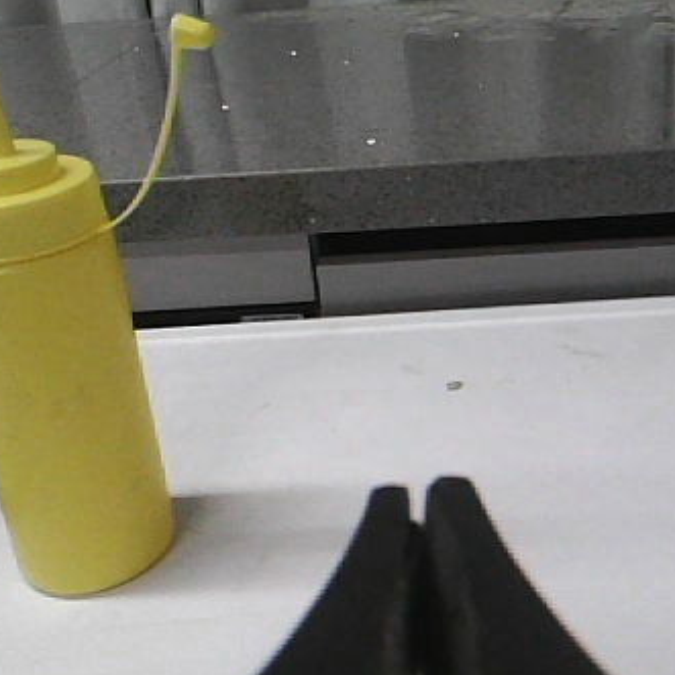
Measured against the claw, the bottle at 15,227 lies left.
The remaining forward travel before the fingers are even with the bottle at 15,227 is 221 millimetres.
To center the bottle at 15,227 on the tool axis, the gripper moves 139 millimetres to the left and 29 millimetres down.
